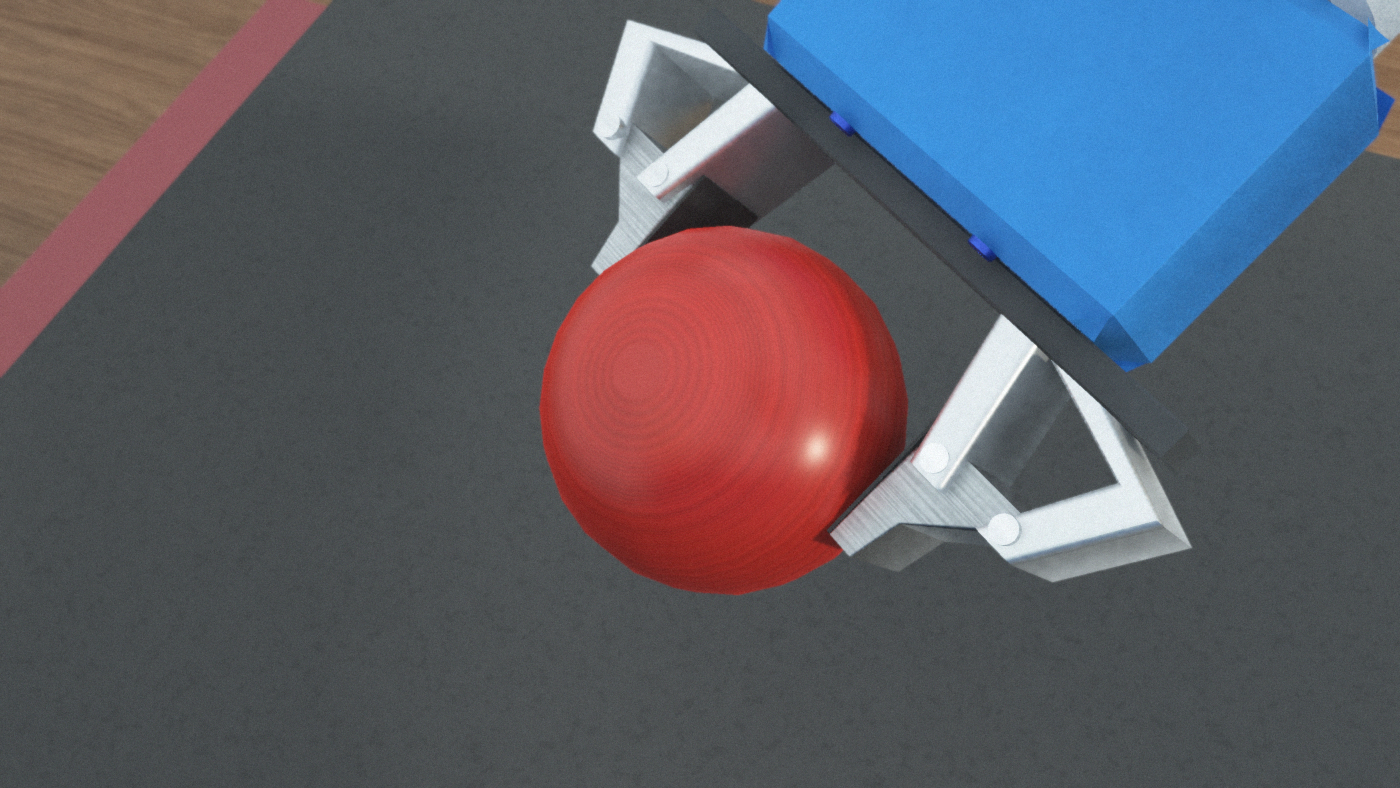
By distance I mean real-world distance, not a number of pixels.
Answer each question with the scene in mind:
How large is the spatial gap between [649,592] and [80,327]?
177 millimetres

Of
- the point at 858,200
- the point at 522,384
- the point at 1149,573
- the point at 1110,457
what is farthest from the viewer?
the point at 858,200

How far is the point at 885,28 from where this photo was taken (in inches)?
8.83

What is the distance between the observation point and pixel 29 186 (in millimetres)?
1515

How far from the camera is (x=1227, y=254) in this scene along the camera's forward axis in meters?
0.208

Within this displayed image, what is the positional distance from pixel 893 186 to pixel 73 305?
256 millimetres

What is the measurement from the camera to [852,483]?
0.213 meters

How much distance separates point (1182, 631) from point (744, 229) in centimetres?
16.3

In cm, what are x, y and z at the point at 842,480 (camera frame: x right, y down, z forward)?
(2.2, 1.3, 21.1)

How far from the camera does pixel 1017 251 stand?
0.207m

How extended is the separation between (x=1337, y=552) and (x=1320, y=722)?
0.152ft

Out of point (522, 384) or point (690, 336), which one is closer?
point (690, 336)

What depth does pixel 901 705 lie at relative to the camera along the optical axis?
0.309 m

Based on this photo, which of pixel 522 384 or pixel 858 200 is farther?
pixel 858 200

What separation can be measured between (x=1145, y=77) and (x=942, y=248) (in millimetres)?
40

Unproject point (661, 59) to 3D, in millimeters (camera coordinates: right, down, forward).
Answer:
(-7, -61, 252)

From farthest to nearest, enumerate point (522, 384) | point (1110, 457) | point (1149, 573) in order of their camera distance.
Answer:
point (522, 384), point (1149, 573), point (1110, 457)

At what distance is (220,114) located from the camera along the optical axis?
3.333 ft

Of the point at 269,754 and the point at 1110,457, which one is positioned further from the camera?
the point at 269,754

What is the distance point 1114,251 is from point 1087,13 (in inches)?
1.51

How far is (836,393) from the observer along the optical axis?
0.208m

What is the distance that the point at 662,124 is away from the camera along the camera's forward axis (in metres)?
0.257

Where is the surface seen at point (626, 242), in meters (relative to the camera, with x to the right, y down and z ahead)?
(-0.013, -0.027, 0.244)
